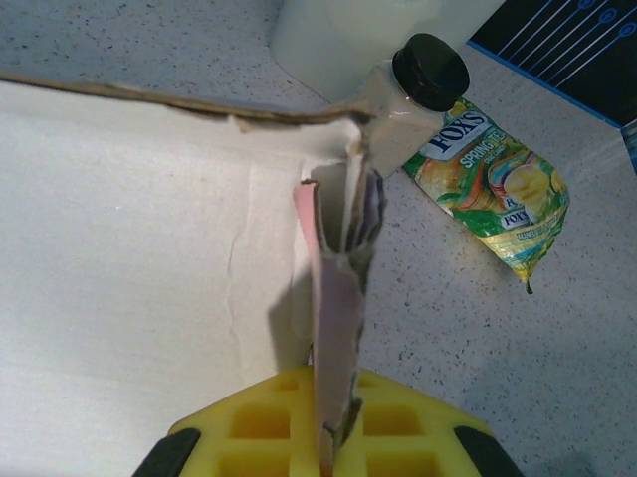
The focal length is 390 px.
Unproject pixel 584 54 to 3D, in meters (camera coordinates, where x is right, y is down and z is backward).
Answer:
(0.344, -0.245, -0.501)

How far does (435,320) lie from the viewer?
274mm

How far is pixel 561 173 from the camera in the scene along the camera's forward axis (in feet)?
1.426

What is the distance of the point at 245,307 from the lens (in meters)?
0.090

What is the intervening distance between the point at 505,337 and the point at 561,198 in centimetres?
13.4

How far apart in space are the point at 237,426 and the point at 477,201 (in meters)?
0.278

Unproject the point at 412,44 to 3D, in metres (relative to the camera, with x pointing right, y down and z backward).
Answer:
(0.049, -0.104, -0.203)

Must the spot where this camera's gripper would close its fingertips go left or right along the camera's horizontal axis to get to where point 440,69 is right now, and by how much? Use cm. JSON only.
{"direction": "right", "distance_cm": 6.2}

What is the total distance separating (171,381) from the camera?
0.306 feet

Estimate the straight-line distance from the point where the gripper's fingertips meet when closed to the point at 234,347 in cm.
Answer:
2.4

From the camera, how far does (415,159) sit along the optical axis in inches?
12.42

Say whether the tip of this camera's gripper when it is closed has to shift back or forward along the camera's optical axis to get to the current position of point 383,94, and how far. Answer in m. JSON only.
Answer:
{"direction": "forward", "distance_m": 0.123}

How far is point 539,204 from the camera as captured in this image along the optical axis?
31.2 centimetres

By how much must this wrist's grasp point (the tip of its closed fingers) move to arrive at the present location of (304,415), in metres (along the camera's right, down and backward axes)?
(-0.004, -0.005, 0.026)

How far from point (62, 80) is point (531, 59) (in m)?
0.540

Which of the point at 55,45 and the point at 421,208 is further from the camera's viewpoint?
the point at 421,208

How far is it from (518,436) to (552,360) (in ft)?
0.255

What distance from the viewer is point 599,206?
443mm

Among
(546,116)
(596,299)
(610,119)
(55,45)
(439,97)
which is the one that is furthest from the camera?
(610,119)

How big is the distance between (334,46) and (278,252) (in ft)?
0.766

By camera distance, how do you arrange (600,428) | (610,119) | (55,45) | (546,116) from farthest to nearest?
(610,119)
(546,116)
(600,428)
(55,45)

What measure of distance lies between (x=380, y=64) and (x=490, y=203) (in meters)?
0.144

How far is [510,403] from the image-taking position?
0.272m

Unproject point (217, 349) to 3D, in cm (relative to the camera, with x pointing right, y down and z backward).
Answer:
(-2.4, 2.5, -9.1)

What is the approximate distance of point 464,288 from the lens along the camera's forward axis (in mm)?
298

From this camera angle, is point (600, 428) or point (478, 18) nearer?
point (478, 18)

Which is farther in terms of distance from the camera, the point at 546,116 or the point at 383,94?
the point at 546,116
